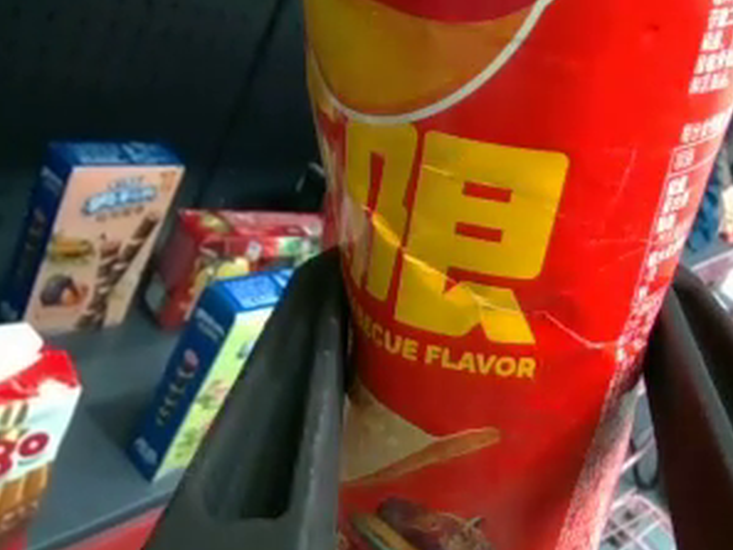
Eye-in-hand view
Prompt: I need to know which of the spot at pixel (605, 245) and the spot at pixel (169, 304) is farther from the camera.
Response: the spot at pixel (169, 304)

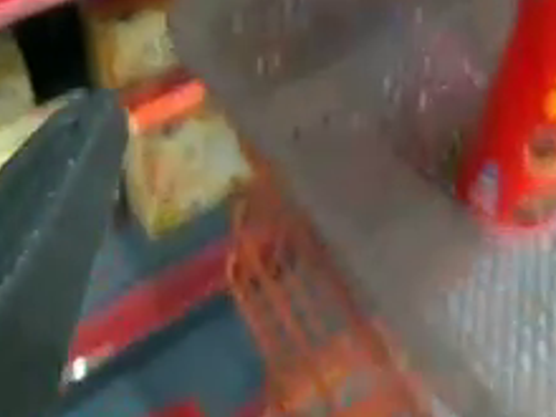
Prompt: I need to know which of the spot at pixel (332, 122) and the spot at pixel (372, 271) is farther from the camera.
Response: the spot at pixel (332, 122)

